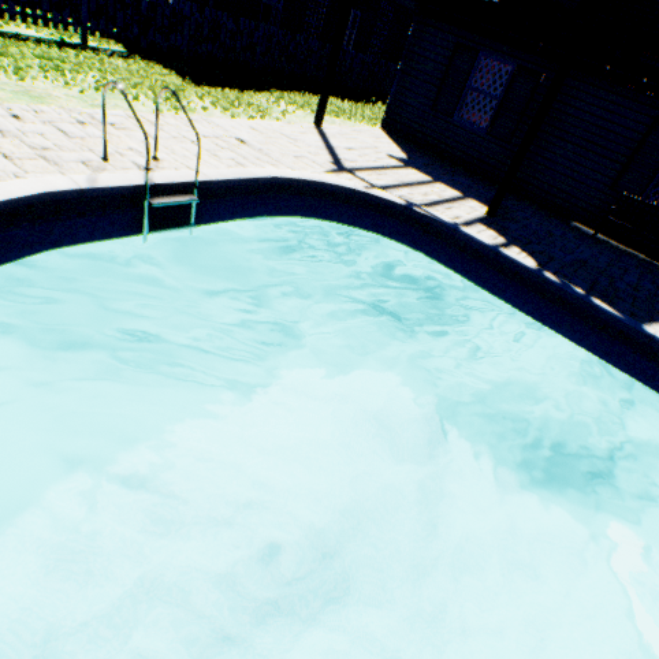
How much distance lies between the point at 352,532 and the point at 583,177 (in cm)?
973

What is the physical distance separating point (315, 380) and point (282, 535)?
2.71 meters

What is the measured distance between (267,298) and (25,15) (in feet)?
26.1

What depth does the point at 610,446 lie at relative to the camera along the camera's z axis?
6.85 m

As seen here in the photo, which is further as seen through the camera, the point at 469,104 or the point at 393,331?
the point at 469,104

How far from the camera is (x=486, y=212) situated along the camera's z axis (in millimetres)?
8745

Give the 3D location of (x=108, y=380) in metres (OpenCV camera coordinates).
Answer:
(-2.99, 0.70, 6.09)

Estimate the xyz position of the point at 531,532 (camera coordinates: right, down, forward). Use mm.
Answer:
(2819, 2828, 5898)

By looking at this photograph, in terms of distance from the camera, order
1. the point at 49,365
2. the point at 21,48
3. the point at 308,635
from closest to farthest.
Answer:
the point at 308,635 < the point at 49,365 < the point at 21,48

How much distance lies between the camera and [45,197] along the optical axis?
4.57 m

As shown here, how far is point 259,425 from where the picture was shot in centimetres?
614

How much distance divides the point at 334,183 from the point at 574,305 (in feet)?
14.1

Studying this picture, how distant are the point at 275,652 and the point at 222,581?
2.74ft

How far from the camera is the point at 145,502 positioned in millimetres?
4875

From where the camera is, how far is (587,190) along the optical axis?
10219 millimetres

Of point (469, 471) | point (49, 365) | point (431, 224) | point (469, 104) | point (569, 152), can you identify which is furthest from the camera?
point (469, 104)

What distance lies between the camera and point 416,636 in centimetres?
446

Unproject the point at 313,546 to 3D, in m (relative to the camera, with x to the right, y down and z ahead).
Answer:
(-0.17, 2.48, 4.96)

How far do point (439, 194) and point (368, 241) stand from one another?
2.08 m

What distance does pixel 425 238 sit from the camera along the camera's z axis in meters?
7.76

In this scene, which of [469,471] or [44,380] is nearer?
[44,380]

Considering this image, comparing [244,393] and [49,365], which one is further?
[244,393]

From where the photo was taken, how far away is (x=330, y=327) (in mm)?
8551
